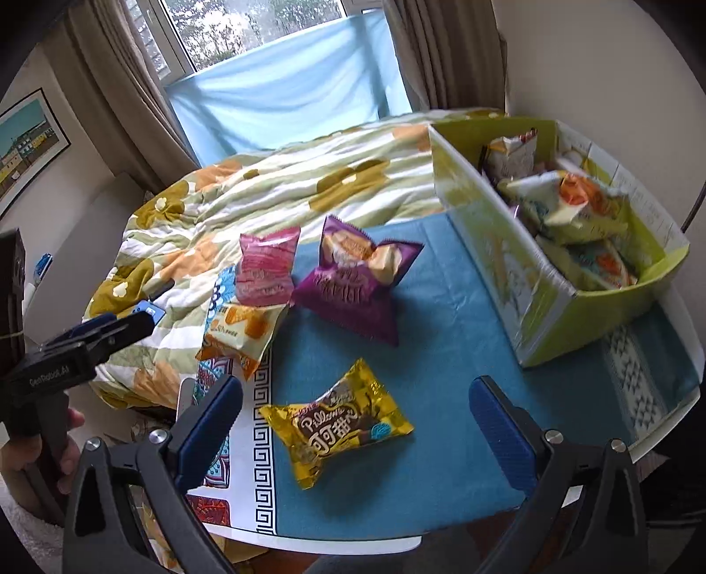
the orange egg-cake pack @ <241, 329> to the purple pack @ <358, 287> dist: 0.134 meters
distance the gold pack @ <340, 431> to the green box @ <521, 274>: 0.187 meters
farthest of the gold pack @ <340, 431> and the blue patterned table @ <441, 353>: the blue patterned table
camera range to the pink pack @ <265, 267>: 0.313 meters
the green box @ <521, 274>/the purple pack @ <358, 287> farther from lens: the purple pack
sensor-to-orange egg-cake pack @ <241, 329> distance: 0.271 meters
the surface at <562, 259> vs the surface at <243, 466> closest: the surface at <562, 259>
